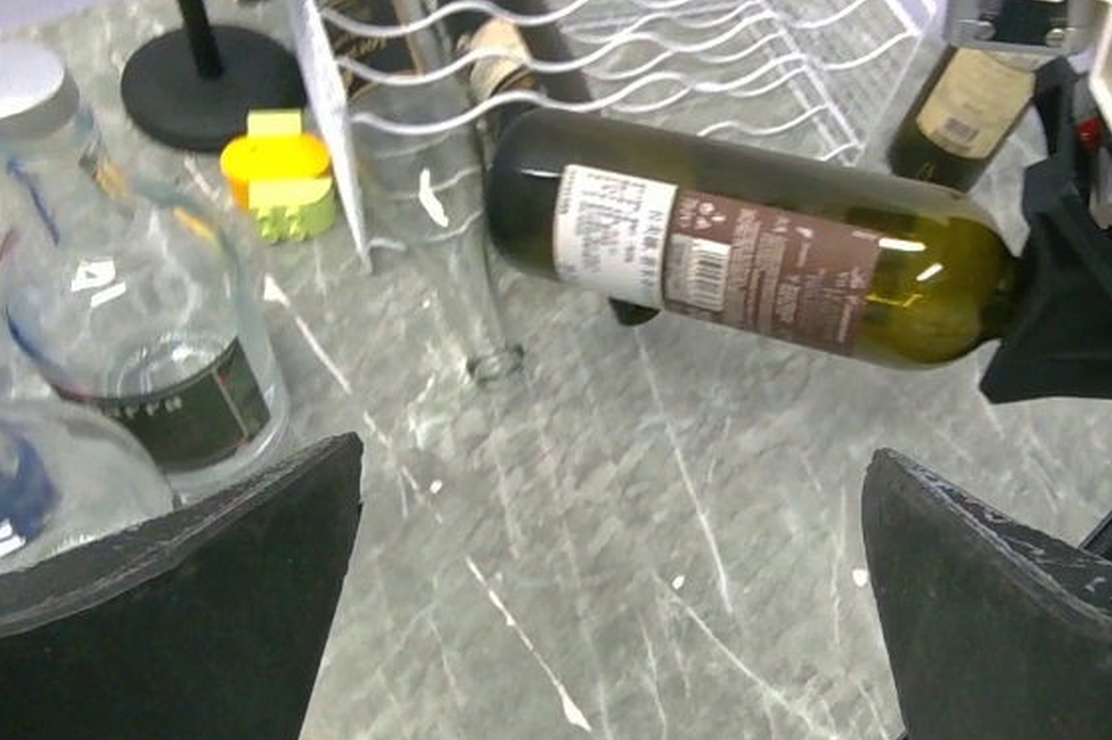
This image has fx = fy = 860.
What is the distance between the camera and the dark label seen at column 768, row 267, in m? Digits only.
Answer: 0.322
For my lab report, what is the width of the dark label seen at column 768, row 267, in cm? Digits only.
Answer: 4.7
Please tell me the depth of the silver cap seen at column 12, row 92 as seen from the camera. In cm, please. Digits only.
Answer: 26.3
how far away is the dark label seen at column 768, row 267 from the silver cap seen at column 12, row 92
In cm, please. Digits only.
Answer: 25.4
